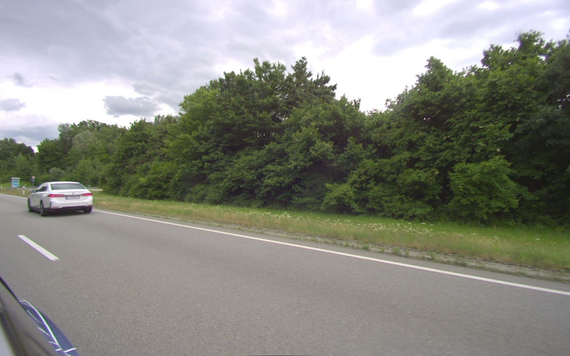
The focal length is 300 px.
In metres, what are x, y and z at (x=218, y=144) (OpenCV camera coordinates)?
(-6.01, -3.06, 28.69)

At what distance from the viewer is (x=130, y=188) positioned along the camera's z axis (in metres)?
38.4

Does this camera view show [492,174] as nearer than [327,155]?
Yes

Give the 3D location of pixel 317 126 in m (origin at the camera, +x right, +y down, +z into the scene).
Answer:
(2.28, -3.05, 18.36)

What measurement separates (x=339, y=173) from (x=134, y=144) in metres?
34.9

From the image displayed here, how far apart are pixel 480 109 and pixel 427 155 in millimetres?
2768

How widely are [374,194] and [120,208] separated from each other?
14.7 m

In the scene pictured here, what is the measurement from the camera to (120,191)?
131 ft

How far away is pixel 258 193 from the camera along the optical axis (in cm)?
2188

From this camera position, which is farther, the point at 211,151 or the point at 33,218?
the point at 211,151

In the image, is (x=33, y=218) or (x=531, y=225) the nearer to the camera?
(x=531, y=225)

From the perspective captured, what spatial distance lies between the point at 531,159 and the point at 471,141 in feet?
7.35

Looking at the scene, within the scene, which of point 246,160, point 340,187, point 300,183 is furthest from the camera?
point 246,160

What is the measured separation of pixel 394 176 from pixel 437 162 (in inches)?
88.7

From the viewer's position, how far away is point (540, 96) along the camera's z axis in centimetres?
1143

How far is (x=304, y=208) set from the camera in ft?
61.7

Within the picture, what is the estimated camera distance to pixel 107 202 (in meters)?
12.5

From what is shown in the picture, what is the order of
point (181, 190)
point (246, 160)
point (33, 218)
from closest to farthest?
1. point (33, 218)
2. point (246, 160)
3. point (181, 190)

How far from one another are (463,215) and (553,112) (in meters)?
4.72

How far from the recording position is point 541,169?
11.9 m

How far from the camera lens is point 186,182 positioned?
31.0 meters

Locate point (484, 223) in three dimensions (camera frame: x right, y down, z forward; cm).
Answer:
(854, 188, 1238)

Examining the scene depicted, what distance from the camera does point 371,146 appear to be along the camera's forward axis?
18408 millimetres
